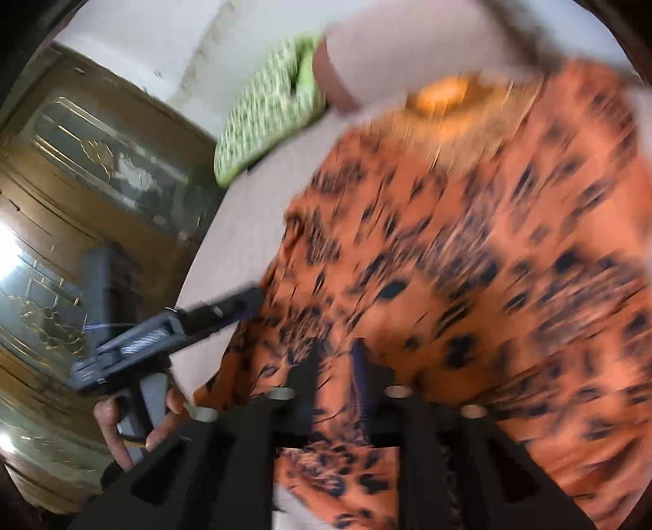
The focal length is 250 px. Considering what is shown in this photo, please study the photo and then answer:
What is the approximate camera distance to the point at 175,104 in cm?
97.1

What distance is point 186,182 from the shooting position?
3.827 ft

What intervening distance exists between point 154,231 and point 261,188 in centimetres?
89.0

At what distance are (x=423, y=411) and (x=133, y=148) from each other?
1.547m

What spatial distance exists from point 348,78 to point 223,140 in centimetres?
54.7

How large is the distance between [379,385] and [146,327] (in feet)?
0.452

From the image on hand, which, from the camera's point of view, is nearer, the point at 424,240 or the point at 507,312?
the point at 507,312

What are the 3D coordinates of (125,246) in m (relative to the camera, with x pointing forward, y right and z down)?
(0.973, -1.053, -0.163)

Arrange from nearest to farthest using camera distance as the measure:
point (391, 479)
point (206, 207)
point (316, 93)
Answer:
point (391, 479), point (316, 93), point (206, 207)

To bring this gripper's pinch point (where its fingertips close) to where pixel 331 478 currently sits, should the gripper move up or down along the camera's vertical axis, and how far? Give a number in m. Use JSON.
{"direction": "down", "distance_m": 0.105}

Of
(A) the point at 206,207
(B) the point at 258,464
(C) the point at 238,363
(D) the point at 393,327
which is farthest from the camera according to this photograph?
(A) the point at 206,207

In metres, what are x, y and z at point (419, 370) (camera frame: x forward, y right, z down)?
(0.143, 0.058, 0.058)

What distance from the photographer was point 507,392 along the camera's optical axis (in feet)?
0.313

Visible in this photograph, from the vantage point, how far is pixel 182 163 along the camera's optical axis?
3.709 feet

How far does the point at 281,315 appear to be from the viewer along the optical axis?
0.878 feet

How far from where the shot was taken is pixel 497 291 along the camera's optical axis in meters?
0.130

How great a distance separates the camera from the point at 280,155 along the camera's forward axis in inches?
24.06

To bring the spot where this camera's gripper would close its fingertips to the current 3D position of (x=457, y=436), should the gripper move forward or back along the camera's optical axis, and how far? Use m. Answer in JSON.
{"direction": "back", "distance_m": 0.071}

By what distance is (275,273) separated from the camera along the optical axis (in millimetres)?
306

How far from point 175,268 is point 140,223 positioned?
1.079ft

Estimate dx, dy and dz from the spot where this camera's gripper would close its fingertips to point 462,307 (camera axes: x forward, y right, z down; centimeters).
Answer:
(1.5, 8.6, -1.7)

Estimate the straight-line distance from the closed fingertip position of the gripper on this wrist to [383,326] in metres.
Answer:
0.064

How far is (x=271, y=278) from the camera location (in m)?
0.307

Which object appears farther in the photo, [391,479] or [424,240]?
[424,240]

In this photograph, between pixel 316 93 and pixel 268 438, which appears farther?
pixel 316 93

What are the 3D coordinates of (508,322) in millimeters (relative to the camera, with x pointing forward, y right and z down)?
(116, 106, 26)

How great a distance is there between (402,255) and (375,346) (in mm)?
75
